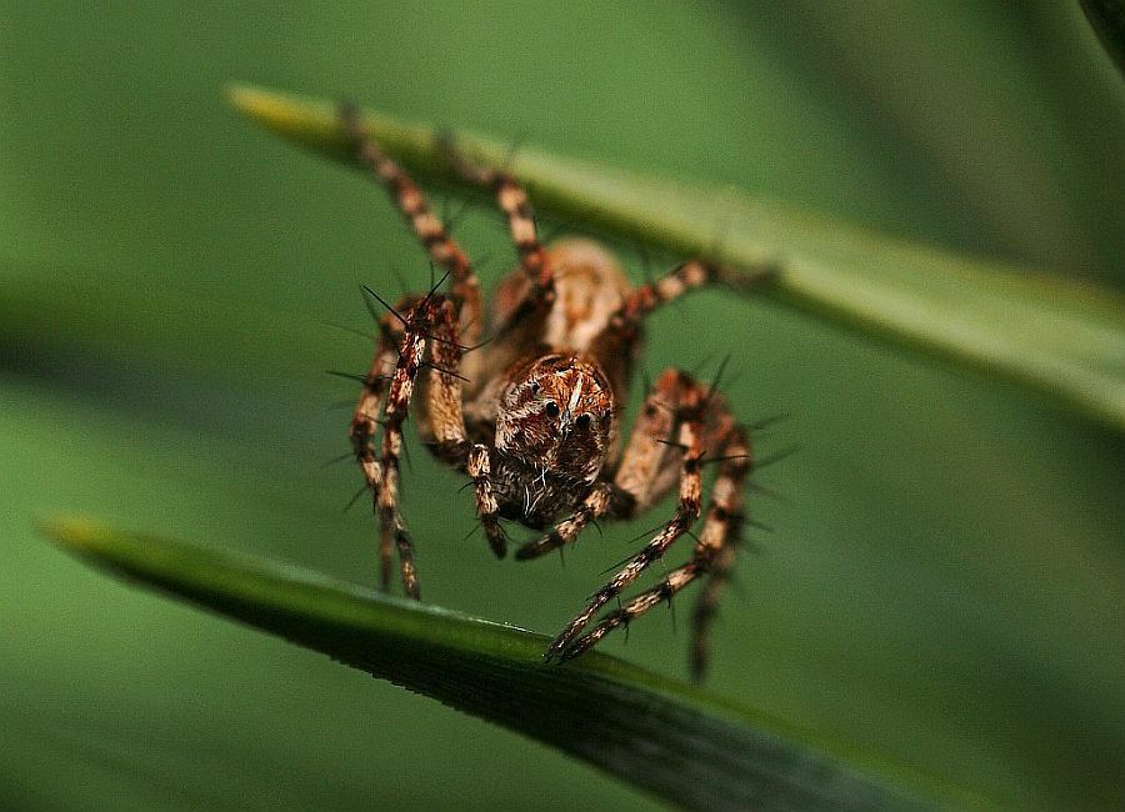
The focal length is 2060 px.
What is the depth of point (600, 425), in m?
0.042
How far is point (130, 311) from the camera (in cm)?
4.3
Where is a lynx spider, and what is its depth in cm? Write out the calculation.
Position in the image: (550, 405)
Endpoints: (340, 115), (715, 605)
Size in the image = √((715 − 340)² + (605 − 115)²) = 617 px
Physical size ≈ 1.3 cm
Depth = focal length × physical size ÷ size in the image = 2060 × 1.3 ÷ 617 = 4.3 cm
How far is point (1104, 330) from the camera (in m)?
0.037
